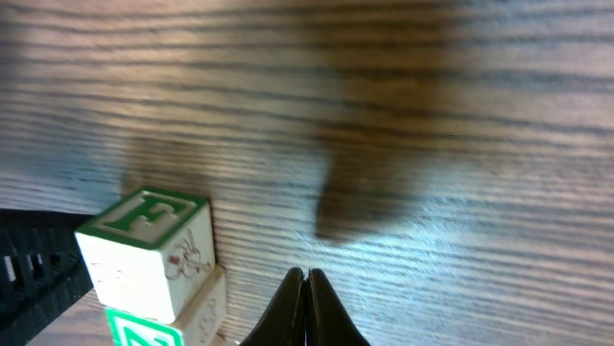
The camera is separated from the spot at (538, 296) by 3.7 inches.
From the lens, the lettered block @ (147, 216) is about 3.9 inches away.
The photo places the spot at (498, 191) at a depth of 3.3 inches.
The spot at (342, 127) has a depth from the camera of 3.4 inches.
